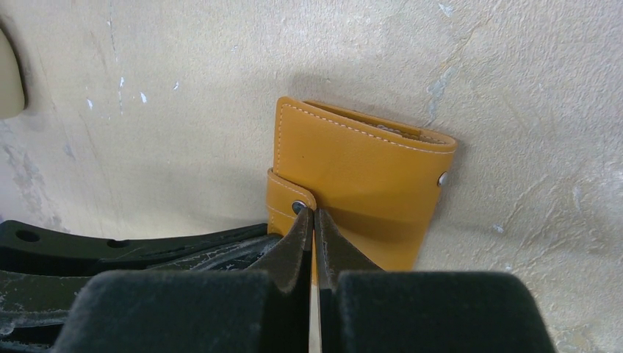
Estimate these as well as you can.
For the spot at (521, 38) and the spot at (83, 132), whose distance to the camera is larger?
the spot at (83, 132)

Quick one: depth of the spot at (336, 25)?
132 millimetres

What's the distance to the spot at (272, 47) from the camera position?
151 millimetres

Estimate depth: the spot at (294, 228).
115 millimetres

Is the spot at (350, 90) further back in the scene than the spot at (438, 309)? Answer yes or no.
yes

How far are the spot at (521, 38) and the spot at (336, 25) from each other?
68 millimetres

